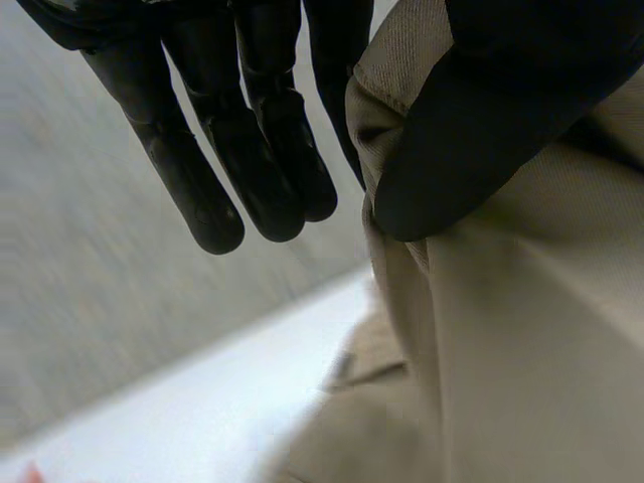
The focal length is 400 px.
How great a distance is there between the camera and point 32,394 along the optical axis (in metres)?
0.580

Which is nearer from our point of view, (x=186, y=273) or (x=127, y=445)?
(x=127, y=445)

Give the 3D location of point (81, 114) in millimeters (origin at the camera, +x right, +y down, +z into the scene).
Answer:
(-350, -189, 566)

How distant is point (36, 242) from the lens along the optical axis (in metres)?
0.562

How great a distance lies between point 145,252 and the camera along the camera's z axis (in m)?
0.617

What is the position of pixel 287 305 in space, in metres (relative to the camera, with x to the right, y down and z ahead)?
(-0.064, 0.109, 0.716)

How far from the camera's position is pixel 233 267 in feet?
2.204

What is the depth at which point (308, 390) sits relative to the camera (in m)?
0.436

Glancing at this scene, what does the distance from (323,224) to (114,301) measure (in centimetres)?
36.6

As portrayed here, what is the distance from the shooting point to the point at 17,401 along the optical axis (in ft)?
1.884

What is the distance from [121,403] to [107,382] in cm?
5.0

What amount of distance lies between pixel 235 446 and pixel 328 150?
19.73 inches

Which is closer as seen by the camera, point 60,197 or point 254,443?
point 254,443

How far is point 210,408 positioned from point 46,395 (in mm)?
301

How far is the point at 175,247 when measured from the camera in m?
0.633

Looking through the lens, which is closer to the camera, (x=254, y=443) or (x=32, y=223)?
(x=254, y=443)

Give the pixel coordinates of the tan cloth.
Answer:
(522, 332)

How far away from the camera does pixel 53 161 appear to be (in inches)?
22.04
